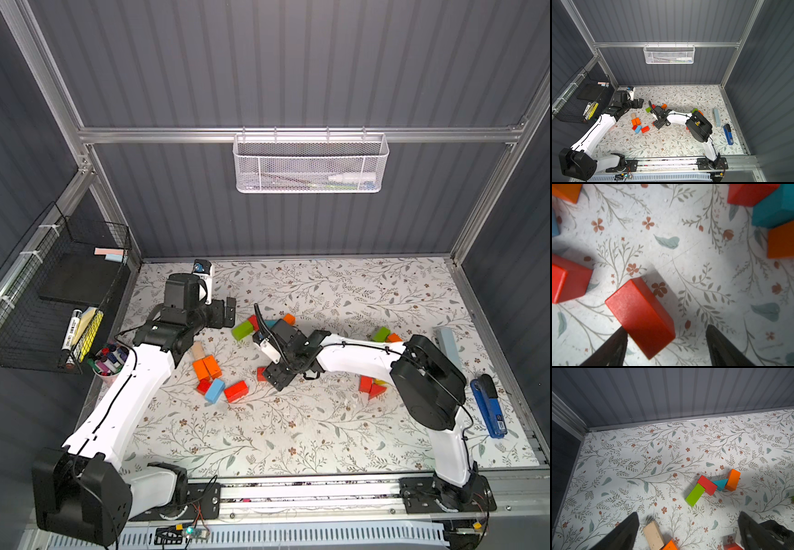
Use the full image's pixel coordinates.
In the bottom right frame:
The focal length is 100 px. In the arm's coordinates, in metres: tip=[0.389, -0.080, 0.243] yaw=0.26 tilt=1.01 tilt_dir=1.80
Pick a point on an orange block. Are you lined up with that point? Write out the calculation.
Orange block: pixel (732, 479)
Spot straight below the gripper: (684, 521)
Error right in the image ≈ 0.152 m
Error up in the image ≈ 0.107 m
Image right, in the arm's axes = (cos(yaw), sin(yaw)) = (cos(0.26), sin(0.26)) = (0.966, 0.257)
Image up, in the arm's axes = (-sin(yaw), cos(yaw)) = (-0.257, 0.966)
Move = error right × image right + error up × image up = 0.152 × (0.966, 0.257) + 0.107 × (-0.257, 0.966) = (0.119, 0.142) m
Goal = tip + move = (0.389, -0.080) + (0.119, 0.142) = (0.508, 0.062) m
Distance to move = √(0.119² + 0.142²) = 0.185 m
Lined up (within 0.02 m)? 0.185 ≥ 0.02, so no
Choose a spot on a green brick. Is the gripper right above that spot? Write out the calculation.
Green brick: pixel (695, 494)
Spot straight below the gripper: (684, 521)
Error right in the image ≈ 0.030 m
Error up in the image ≈ 0.062 m
Image right, in the arm's axes = (cos(yaw), sin(yaw)) = (cos(0.26), sin(0.26)) = (0.966, 0.257)
Image up, in the arm's axes = (-sin(yaw), cos(yaw)) = (-0.257, 0.966)
Move = error right × image right + error up × image up = 0.030 × (0.966, 0.257) + 0.062 × (-0.257, 0.966) = (0.013, 0.068) m
Goal = tip + move = (0.389, -0.080) + (0.013, 0.068) = (0.402, -0.012) m
Distance to move = √(0.013² + 0.068²) = 0.069 m
Lined up (within 0.02 m)? 0.069 ≥ 0.02, so no
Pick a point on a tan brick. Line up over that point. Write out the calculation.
Tan brick: pixel (653, 535)
Spot straight below the gripper: (684, 521)
Error right in the image ≈ -0.077 m
Error up in the image ≈ -0.027 m
Image right, in the arm's axes = (cos(yaw), sin(yaw)) = (cos(0.26), sin(0.26)) = (0.966, 0.257)
Image up, in the arm's axes = (-sin(yaw), cos(yaw)) = (-0.257, 0.966)
Move = error right × image right + error up × image up = -0.077 × (0.966, 0.257) + (-0.027) × (-0.257, 0.966) = (-0.067, -0.046) m
Goal = tip + move = (0.389, -0.080) + (-0.067, -0.046) = (0.322, -0.126) m
Distance to move = √((-0.067)² + (-0.046)²) = 0.081 m
Lined up before the move (within 0.02 m)? 0.081 ≥ 0.02, so no
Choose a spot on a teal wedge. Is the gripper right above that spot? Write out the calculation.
Teal wedge: pixel (720, 483)
Spot straight below the gripper: (684, 521)
Error right in the image ≈ 0.109 m
Error up in the image ≈ 0.095 m
Image right, in the arm's axes = (cos(yaw), sin(yaw)) = (cos(0.26), sin(0.26)) = (0.966, 0.257)
Image up, in the arm's axes = (-sin(yaw), cos(yaw)) = (-0.257, 0.966)
Move = error right × image right + error up × image up = 0.109 × (0.966, 0.257) + 0.095 × (-0.257, 0.966) = (0.081, 0.120) m
Goal = tip + move = (0.389, -0.080) + (0.081, 0.120) = (0.470, 0.040) m
Distance to move = √(0.081² + 0.120²) = 0.145 m
Lined up (within 0.02 m)? 0.145 ≥ 0.02, so no
